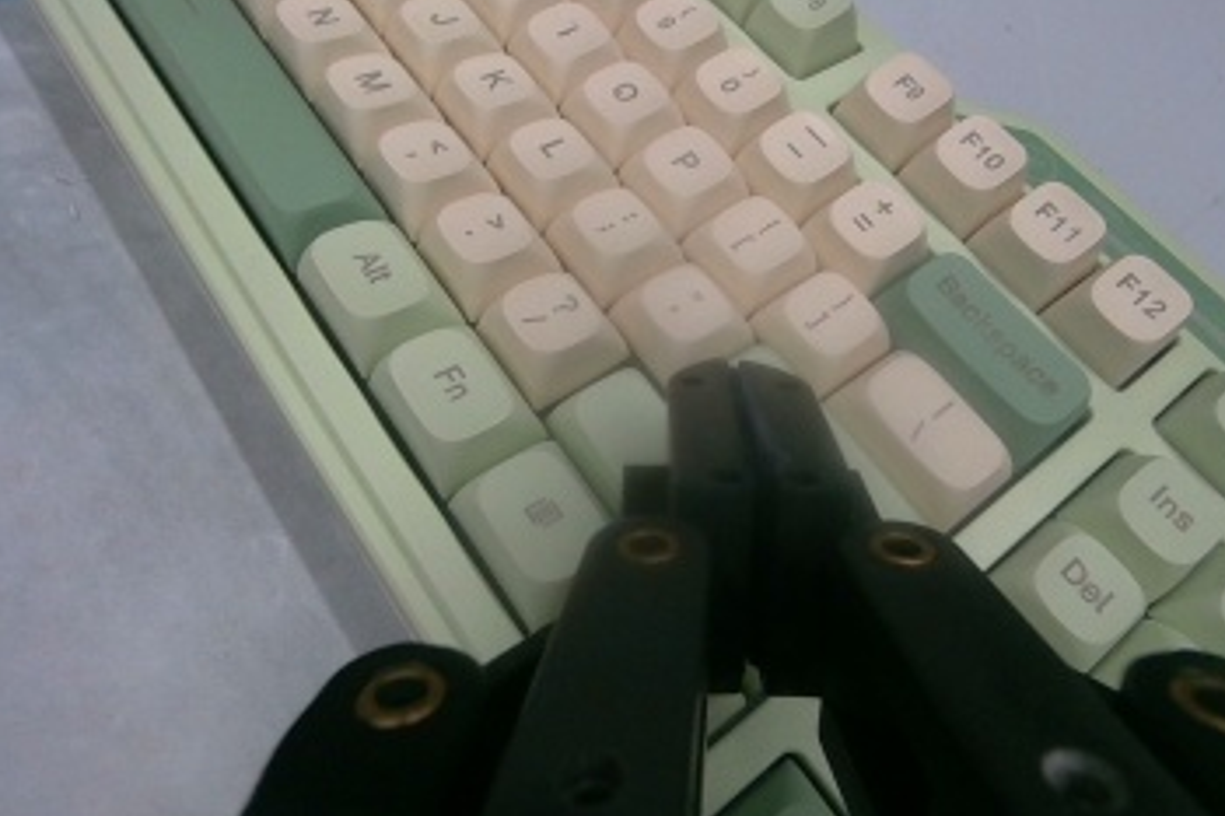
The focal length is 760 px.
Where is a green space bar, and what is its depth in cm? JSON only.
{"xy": [271, 148], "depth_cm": 12.3}
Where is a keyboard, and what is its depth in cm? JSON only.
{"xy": [526, 194], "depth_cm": 12.9}
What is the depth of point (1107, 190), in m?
0.153
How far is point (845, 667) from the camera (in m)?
0.071
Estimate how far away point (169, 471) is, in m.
0.123
